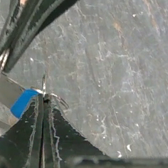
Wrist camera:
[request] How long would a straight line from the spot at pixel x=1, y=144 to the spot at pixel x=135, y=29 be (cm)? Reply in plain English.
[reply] The segment joining the spot at pixel x=1, y=144 and the spot at pixel x=135, y=29 has a length of 57.6 centimetres.
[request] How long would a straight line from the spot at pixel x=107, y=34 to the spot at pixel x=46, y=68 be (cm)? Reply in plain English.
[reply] The segment joining the spot at pixel x=107, y=34 and the spot at pixel x=46, y=68 has a length of 15.2 centimetres.
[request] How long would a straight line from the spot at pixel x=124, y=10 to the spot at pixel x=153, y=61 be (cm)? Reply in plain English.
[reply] The segment joining the spot at pixel x=124, y=10 and the spot at pixel x=153, y=61 has a length of 11.7 centimetres.
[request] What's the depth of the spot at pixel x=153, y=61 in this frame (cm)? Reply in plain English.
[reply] The distance between the lens and the spot at pixel x=153, y=61 is 63.6 centimetres.
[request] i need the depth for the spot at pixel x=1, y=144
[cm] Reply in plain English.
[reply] The spot at pixel x=1, y=144 sits 8.6 centimetres from the camera.
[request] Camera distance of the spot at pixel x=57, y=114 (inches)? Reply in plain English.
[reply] The range from the camera to the spot at pixel x=57, y=114 is 4.6 inches.
